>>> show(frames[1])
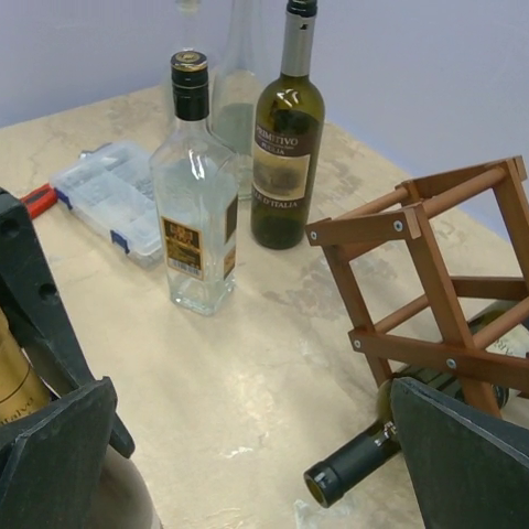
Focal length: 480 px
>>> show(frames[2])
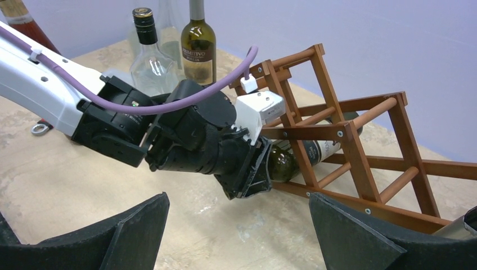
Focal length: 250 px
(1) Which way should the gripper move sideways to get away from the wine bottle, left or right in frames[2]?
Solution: right
